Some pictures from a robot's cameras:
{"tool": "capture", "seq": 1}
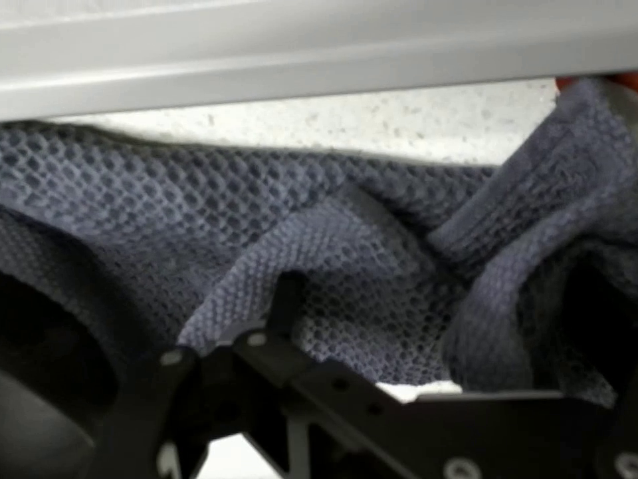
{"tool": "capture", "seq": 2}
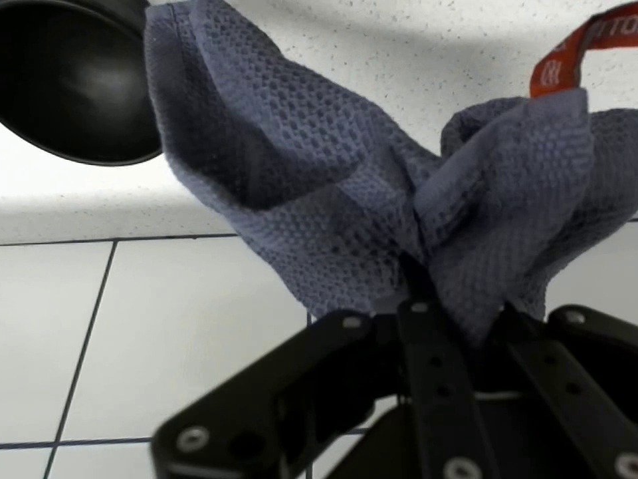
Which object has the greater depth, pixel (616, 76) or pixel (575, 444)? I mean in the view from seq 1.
Pixel (616, 76) is more distant.
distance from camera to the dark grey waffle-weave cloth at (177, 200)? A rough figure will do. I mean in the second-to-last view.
It's roughly 149 mm from the lens.
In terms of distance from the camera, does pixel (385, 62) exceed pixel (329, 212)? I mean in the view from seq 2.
Yes.
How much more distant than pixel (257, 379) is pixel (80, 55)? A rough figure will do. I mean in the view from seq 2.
Around 230 mm, I think.
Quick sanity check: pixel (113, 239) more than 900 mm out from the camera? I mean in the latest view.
No.
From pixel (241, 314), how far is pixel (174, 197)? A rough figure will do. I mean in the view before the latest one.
Around 41 mm.
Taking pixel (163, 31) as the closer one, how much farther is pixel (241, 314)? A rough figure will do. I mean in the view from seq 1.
About 23 mm further away.
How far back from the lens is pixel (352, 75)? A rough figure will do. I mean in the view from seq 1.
Depth: 116 mm.
